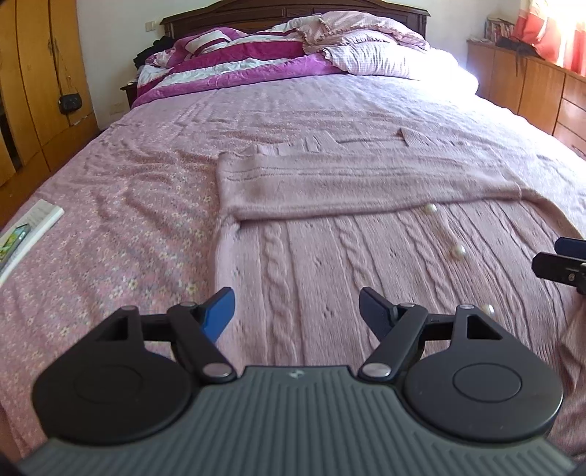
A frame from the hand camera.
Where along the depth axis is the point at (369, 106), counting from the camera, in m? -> 0.692 m
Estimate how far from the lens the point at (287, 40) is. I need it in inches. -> 56.8 in
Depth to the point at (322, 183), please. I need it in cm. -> 32.2 cm
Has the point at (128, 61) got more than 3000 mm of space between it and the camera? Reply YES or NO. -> NO
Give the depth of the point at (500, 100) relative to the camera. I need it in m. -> 1.554 m
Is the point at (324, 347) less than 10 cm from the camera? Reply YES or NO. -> NO
